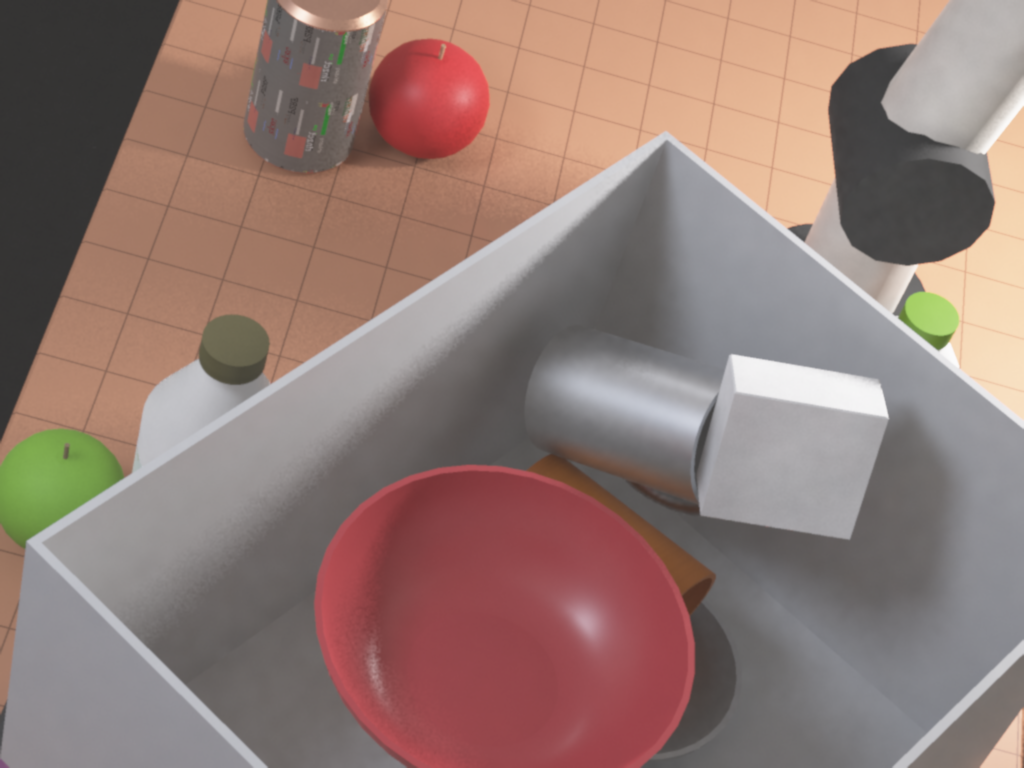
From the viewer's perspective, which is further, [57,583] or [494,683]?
[494,683]

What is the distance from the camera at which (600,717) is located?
1055 millimetres

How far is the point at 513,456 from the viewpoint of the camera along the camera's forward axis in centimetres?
131.5

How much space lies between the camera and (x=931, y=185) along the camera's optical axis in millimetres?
1281

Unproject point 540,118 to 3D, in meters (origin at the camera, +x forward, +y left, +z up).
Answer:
(1.494, -0.018, 0.164)

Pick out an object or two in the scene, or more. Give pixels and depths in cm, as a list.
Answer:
- can [311,81]: 135.6 cm
- bowl [502,625]: 108.1 cm

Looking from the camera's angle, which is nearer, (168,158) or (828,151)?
(168,158)

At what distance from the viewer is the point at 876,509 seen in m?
1.204

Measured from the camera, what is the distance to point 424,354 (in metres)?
1.126

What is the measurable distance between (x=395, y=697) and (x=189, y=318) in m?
0.358

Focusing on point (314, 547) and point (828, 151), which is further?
point (828, 151)

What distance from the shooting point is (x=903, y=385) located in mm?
1149

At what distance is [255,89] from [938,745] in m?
0.593

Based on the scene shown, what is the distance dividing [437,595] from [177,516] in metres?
0.125

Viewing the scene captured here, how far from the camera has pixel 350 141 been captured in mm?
1417

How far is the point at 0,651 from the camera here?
1170 millimetres

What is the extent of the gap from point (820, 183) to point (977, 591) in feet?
1.323

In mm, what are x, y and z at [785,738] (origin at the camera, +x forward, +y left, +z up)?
(1237, -140, -181)
